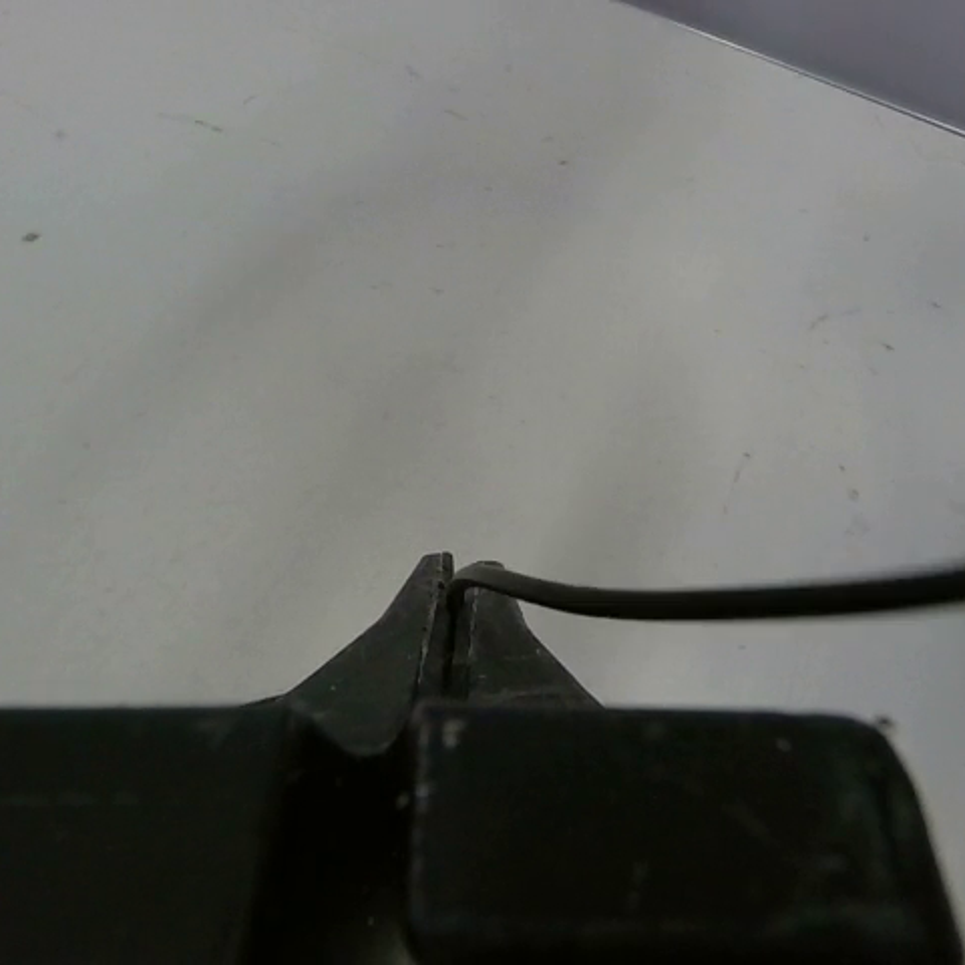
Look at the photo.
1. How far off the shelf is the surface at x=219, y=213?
0.0 cm.
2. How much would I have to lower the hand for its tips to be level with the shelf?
12.8 cm.
